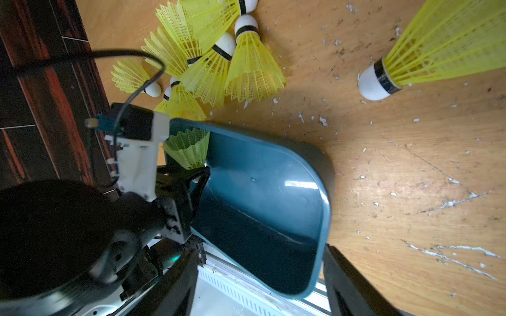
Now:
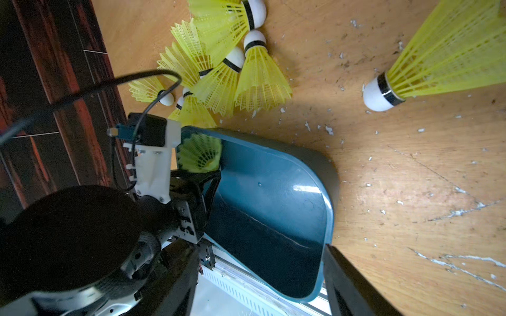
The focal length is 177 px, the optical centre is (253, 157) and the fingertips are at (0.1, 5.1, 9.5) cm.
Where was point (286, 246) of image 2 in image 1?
[280, 242]
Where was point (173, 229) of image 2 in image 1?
[158, 228]
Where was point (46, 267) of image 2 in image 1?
[1, 273]
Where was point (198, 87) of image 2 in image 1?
[186, 75]
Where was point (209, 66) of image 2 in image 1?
[197, 54]
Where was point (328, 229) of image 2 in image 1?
[324, 225]
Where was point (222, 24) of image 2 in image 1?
[210, 6]
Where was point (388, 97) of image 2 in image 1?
[385, 85]
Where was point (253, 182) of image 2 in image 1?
[246, 177]
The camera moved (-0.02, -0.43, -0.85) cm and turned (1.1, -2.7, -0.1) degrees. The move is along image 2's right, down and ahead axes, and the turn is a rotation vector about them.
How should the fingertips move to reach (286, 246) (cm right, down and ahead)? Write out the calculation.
Match in image 1: (280, 242)
Lens distortion: small
Corrected for the turn = (280, 242) rotated by (-1.1, 2.7, 0.1) degrees = (289, 247)
Parallax in x = 289 − 286 = 3 px, too small to triangulate
Depth ≈ 25.4 cm
Right of the camera ≈ 4.8 cm
Down from the camera ≈ 11.9 cm
Offset = (right, down, depth) − fingertips = (4.8, 11.9, 25.4) − (0.1, 5.1, 9.5) = (4.7, 6.8, 15.9) cm
Between the fingers? no
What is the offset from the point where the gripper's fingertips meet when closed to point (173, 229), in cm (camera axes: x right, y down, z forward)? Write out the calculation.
Match in image 1: (158, 228)
Lens distortion: small
Corrected for the turn = (158, 228) rotated by (-1.1, 2.7, 0.1) degrees = (168, 230)
Parallax in x = 168 − 173 = -5 px, too small to triangulate
Depth ≈ 21.3 cm
Right of the camera ≈ -9.7 cm
Down from the camera ≈ 8.1 cm
Offset = (right, down, depth) − fingertips = (-9.7, 8.1, 21.3) − (0.1, 5.1, 9.5) = (-9.8, 3.0, 11.8) cm
Between the fingers? no
